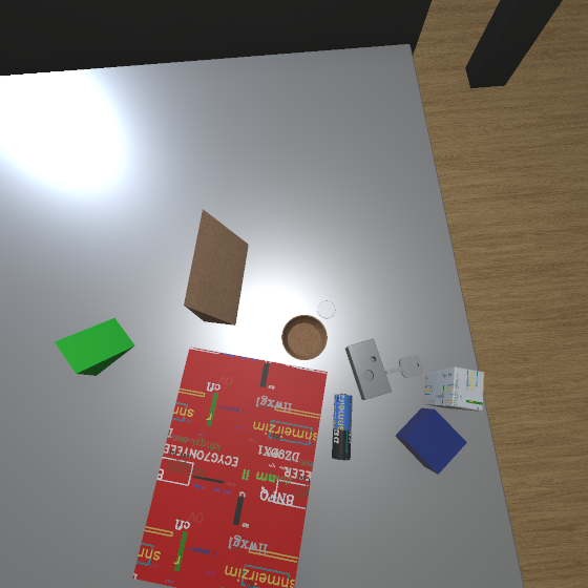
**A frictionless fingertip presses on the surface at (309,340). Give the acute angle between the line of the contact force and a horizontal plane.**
90°

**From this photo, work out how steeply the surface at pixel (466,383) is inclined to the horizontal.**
0°

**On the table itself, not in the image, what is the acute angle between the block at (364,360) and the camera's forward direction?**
15°

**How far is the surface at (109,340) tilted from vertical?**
52°

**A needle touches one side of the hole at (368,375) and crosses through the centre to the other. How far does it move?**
0.013 m

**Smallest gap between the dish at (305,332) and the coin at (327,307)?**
0.013 m

